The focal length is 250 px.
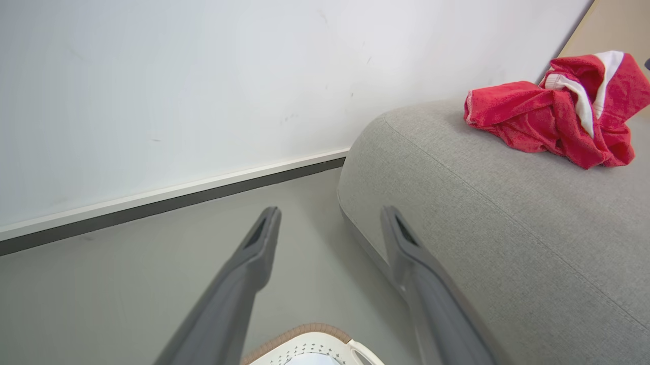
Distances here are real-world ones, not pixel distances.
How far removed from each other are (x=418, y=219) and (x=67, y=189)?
2.178 feet

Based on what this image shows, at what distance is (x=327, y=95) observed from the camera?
65.1 centimetres

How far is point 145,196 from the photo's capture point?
55.2 cm

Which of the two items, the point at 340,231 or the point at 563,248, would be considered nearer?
the point at 563,248

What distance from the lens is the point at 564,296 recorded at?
27.0 cm

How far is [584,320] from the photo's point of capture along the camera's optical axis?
0.258 metres

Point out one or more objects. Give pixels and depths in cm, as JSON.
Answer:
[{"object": "seat", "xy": [483, 228], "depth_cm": 32.9}, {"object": "clothing", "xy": [548, 119], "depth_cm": 33.9}, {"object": "basket", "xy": [310, 345], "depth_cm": 36.3}]

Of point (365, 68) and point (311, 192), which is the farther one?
point (311, 192)

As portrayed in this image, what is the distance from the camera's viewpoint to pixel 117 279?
47.6 centimetres

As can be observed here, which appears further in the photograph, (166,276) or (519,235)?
(166,276)

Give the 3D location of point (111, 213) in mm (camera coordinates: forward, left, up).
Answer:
(539, 482, -44)

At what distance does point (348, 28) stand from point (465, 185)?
0.448m

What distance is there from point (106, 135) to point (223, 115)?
21.6cm

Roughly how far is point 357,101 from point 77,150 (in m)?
0.648

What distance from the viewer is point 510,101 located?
356mm

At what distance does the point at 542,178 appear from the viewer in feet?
1.117

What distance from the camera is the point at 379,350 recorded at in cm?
47.3

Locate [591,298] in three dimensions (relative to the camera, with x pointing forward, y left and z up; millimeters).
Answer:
(258, -295, -117)
